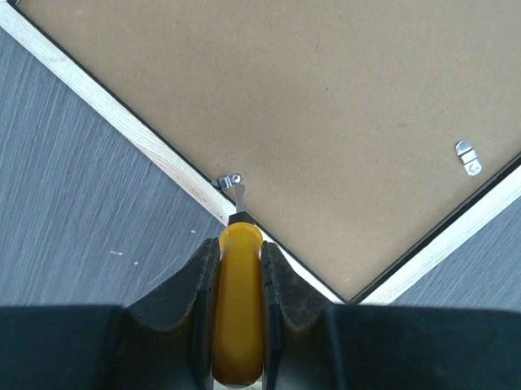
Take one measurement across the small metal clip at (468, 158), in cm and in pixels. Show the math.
True size ≈ 2.3 cm
Edges: (460, 142), (477, 174)
Size in the image = √((477 − 460)² + (174 − 142)²) = 36 px
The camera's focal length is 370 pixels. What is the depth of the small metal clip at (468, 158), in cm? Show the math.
Distance = focal length × true size / size in the image = 370 × 2.3 / 36 = 23.6 cm
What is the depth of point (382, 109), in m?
0.225
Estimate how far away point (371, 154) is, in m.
0.233
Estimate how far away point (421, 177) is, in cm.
23.2
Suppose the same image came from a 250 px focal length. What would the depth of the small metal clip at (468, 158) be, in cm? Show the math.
Distance = focal length × true size / size in the image = 250 × 2.3 / 36 = 16.0 cm
